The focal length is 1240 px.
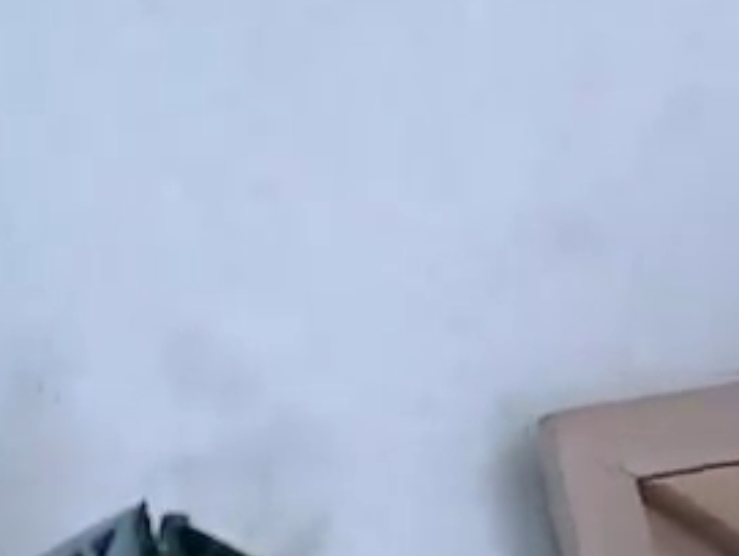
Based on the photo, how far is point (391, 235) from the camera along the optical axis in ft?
0.508

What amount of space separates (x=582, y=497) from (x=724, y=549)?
0.017 metres

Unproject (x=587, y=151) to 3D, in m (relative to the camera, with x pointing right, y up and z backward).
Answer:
(0.027, 0.016, -0.160)

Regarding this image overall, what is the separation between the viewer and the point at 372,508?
0.147 m

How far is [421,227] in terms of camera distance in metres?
0.155

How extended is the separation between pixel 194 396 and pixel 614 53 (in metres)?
0.068

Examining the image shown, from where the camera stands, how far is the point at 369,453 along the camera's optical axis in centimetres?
14.9

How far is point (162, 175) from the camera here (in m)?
0.154

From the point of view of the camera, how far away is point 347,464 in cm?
14.8

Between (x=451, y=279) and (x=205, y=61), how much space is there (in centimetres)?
4.2

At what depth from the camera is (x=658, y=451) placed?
0.147 meters

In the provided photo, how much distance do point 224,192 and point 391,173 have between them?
0.021 meters

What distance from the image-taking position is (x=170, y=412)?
0.485 feet

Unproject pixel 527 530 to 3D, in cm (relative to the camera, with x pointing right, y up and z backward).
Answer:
(1.8, -3.0, -14.8)

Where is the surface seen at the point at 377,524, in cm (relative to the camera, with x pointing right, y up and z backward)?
(0.1, -2.9, -14.7)

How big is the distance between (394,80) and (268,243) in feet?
0.087

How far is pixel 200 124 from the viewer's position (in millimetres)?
156
